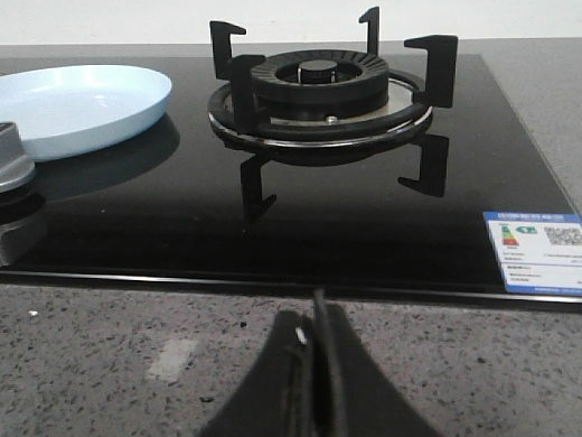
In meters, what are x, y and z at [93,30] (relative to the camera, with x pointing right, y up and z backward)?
(-0.262, 0.249, -0.733)

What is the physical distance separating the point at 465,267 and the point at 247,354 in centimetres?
10.2

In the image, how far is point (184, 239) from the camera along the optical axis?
277mm

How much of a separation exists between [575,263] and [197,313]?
16.5cm

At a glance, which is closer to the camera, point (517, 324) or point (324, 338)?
point (324, 338)

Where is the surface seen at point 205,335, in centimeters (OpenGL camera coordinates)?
(-3.4, -4.7, -22.4)

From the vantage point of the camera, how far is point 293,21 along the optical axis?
0.689 meters

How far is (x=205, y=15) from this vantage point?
701mm

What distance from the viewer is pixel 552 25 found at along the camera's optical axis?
0.647 meters

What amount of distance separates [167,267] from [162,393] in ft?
0.232

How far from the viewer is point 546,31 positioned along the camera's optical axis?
651 millimetres

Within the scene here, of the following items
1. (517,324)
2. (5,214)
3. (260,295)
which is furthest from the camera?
(5,214)

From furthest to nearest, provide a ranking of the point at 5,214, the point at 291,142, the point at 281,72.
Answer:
the point at 281,72 > the point at 291,142 > the point at 5,214

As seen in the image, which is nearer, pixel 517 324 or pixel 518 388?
pixel 518 388

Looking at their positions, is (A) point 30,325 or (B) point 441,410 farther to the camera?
(A) point 30,325

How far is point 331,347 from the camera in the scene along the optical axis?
9.4 cm

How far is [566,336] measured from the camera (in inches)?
8.37

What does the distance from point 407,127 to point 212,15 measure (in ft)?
1.353

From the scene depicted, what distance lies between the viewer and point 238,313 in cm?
23.4

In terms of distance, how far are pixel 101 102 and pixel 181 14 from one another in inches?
11.61

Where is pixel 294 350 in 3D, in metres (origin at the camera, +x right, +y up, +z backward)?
(0.001, -0.022, -0.094)

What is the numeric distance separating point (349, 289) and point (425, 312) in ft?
0.107

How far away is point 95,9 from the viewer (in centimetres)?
71.8
